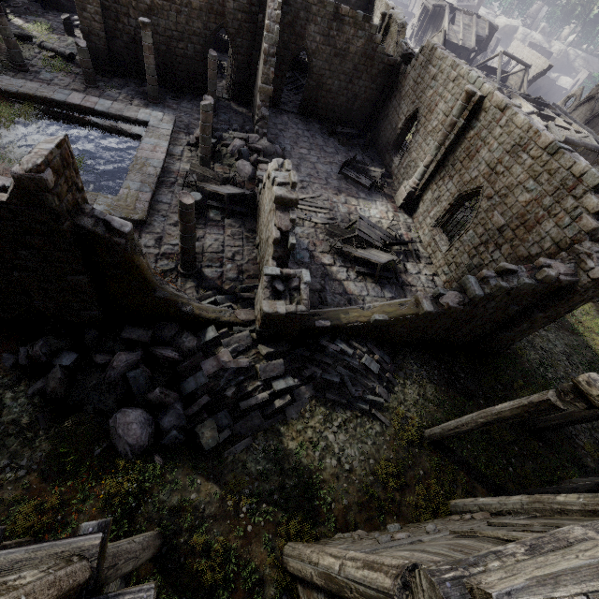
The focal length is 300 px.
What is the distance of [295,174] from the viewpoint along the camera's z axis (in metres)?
9.73

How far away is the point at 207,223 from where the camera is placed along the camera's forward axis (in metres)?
13.6

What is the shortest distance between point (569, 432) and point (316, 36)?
25.5 meters

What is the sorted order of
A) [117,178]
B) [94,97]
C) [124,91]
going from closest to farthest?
[117,178], [94,97], [124,91]

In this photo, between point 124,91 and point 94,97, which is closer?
point 94,97

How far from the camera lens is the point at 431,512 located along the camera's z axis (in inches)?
332

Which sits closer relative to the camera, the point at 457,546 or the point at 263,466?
the point at 457,546

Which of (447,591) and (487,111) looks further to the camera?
(487,111)

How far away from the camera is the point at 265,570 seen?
6.73m

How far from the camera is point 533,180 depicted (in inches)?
447

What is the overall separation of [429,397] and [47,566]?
11.2 meters

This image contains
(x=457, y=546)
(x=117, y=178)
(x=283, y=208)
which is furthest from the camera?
(x=117, y=178)

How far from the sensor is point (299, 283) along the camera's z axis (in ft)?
30.2

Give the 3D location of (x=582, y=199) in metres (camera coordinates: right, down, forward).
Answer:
(9.23, -3.25, 9.77)

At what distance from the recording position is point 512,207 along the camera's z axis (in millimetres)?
12125

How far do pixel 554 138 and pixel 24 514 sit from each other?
18.4 meters

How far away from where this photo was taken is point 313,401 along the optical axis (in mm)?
9711

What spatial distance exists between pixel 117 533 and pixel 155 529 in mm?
749

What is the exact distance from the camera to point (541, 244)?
11.0 m

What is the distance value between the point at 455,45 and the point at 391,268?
173 ft

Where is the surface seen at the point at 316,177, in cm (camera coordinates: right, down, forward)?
(107, -751, 1842)

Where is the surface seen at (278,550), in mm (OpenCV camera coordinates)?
(-493, 5887, 7016)

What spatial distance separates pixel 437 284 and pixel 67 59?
86.8ft
